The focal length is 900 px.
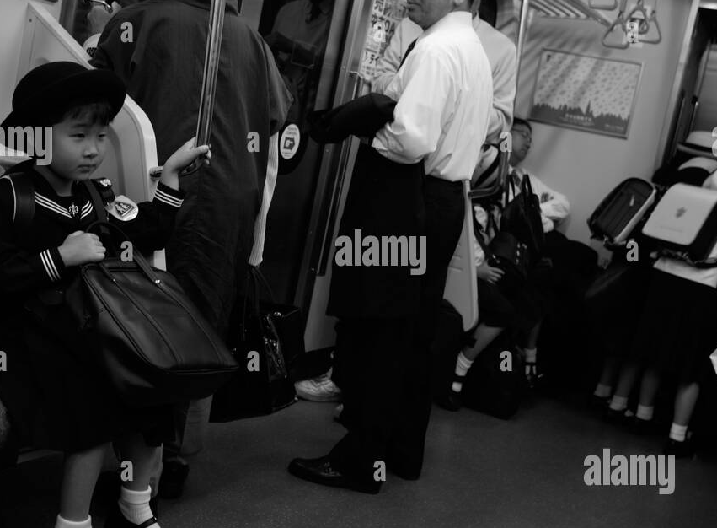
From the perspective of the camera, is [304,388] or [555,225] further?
[555,225]

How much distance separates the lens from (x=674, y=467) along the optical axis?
4.63 m

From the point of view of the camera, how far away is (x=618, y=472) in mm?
4458

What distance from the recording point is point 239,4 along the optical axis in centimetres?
382

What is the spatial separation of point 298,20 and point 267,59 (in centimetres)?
132

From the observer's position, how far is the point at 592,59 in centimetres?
643

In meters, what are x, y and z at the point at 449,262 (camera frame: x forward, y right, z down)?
(3.59, 0.36, 0.00)

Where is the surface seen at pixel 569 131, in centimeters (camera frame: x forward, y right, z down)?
(654, 153, -96)

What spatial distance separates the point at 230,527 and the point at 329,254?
2.04 meters

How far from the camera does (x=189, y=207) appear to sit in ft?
9.06

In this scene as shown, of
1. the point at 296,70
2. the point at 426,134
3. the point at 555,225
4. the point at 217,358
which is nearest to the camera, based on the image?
the point at 217,358

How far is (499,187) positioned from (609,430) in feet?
5.04

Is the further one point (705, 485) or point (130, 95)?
point (705, 485)

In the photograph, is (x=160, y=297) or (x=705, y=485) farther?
(x=705, y=485)

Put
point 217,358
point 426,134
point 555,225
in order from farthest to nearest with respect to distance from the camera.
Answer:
point 555,225 → point 426,134 → point 217,358

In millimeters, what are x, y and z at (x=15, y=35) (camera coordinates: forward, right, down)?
(2874, -1072, -712)

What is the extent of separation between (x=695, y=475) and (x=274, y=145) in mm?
2922

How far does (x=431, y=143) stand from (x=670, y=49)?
372cm

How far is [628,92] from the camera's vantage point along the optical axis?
6.32m

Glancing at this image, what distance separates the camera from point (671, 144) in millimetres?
6207

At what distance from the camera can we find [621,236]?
5.09 m

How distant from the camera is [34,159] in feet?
7.66

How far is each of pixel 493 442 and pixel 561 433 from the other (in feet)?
1.84
